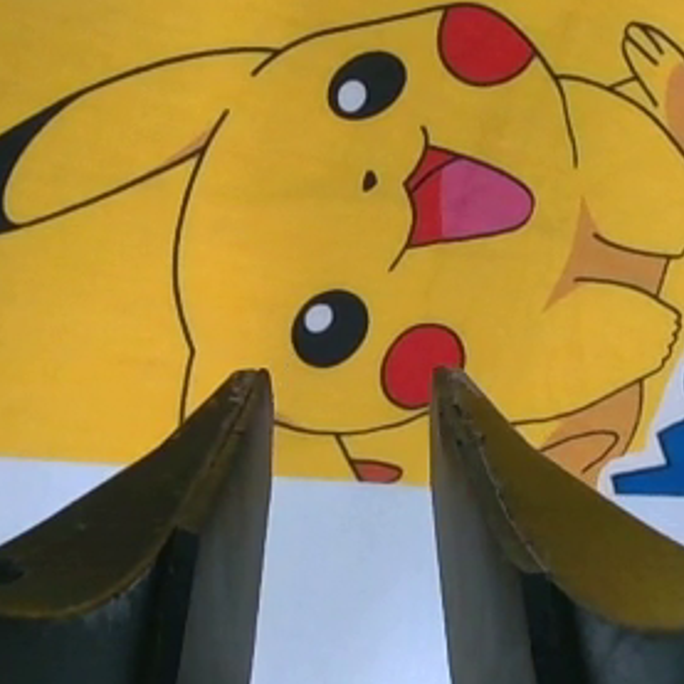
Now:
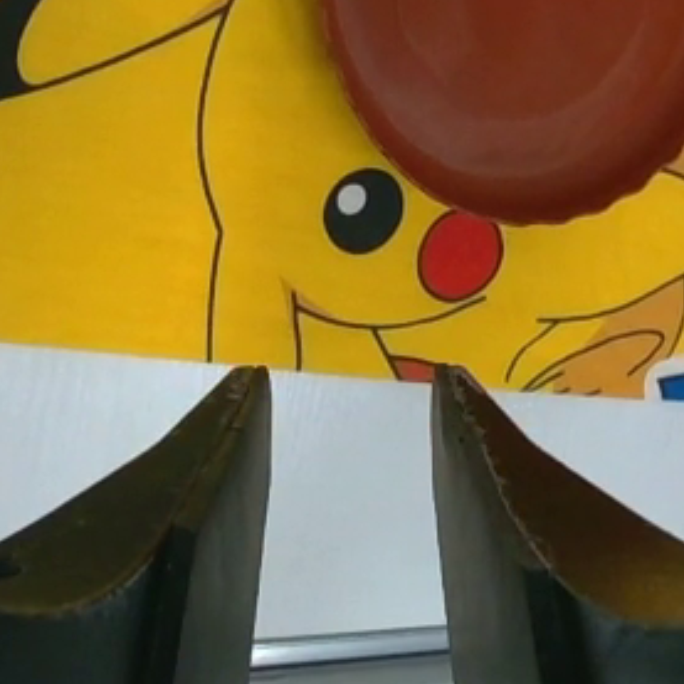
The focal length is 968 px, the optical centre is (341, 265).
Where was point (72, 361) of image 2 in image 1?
[48, 470]
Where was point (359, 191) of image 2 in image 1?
[326, 310]
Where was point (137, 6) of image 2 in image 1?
[118, 148]
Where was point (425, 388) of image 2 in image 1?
[386, 488]
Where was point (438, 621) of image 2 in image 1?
out of view
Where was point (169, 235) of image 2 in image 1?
[143, 355]
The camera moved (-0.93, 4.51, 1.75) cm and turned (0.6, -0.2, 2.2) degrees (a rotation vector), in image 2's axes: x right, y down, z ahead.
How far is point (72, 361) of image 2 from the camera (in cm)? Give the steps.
Match in image 1: (48, 470)
Lens distortion: small
Corrected for the turn = (48, 470) rotated by (-0.6, 0.2, -2.2) degrees = (59, 491)
Disparity in y = 491 - 361 = 130 px
Pixels from centre = 491 - 265 = 226 px
Depth = (focal length * move down - pixels from centre * move ahead) / disparity = (968 * 4.51 - 226 * 1.75) / 130 = (4365.68 - 395.5) / 130 = 3970.18 / 130 = 30.5 cm
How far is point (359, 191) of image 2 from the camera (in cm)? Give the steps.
Match in image 1: (326, 310)
Lens distortion: small
Corrected for the turn = (326, 310) rotated by (-0.6, 0.2, -2.2) degrees = (331, 321)
Disparity in y = 321 - 191 = 130 px
Pixels from centre = 321 - 265 = 56 px
Depth = (focal length * move down - pixels from centre * move ahead) / disparity = (968 * 4.51 - 56 * 1.75) / 130 = (4365.68 - 98) / 130 = 4267.68 / 130 = 32.8 cm
